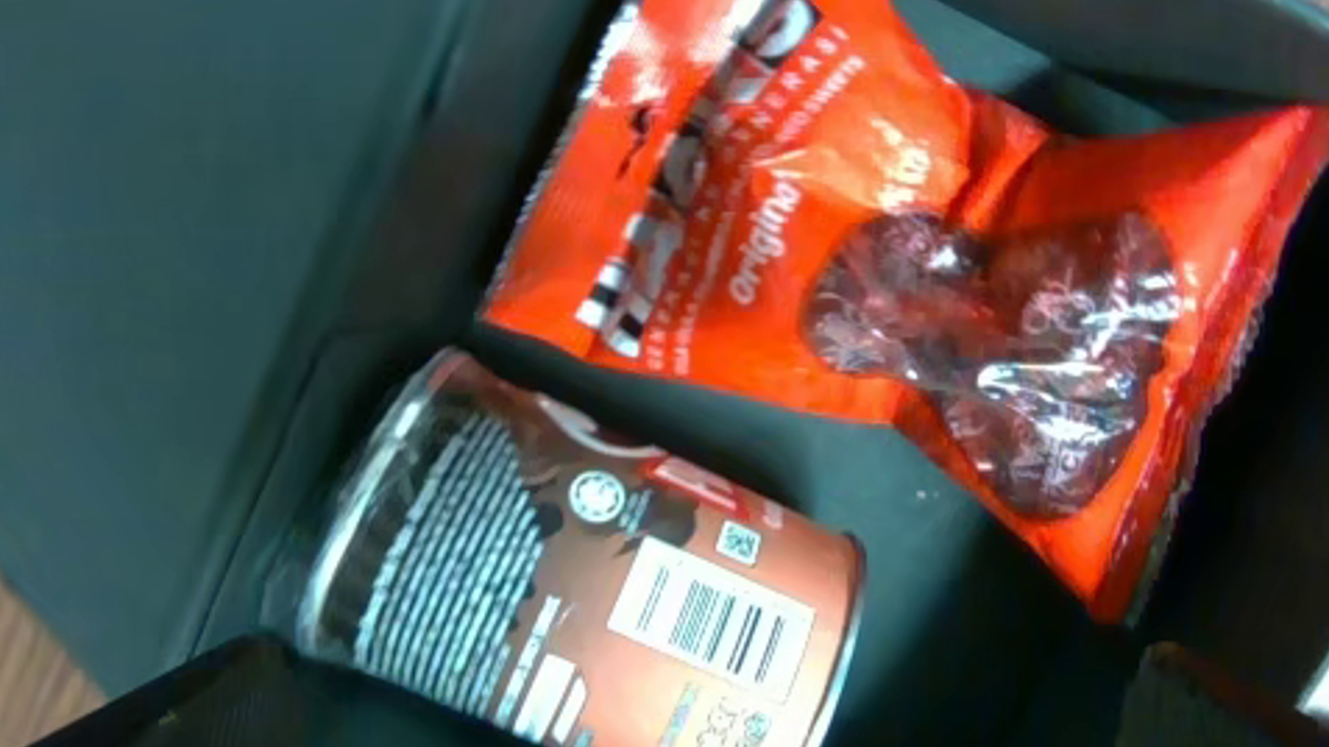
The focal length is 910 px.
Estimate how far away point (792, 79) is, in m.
0.183
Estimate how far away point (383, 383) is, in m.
0.193
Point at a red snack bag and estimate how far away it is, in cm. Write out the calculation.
Pixel: (820, 241)
Edges: (592, 84), (1231, 369)
Apparent span = sqrt((1231 - 592)^2 + (369 - 84)^2) = 700 px
True span ≈ 13.8 cm
Distance from the camera = focal length * true span / apparent span = 910 * 13.8 / 700 = 17.9 cm
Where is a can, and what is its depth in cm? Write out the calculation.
Pixel: (561, 581)
Edges: (343, 483), (829, 714)
Apparent span = sqrt((829 - 343)^2 + (714 - 483)^2) = 538 px
True span ≈ 10.3 cm
Distance from the camera = focal length * true span / apparent span = 910 * 10.3 / 538 = 17.4 cm
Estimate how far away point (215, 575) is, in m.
0.163
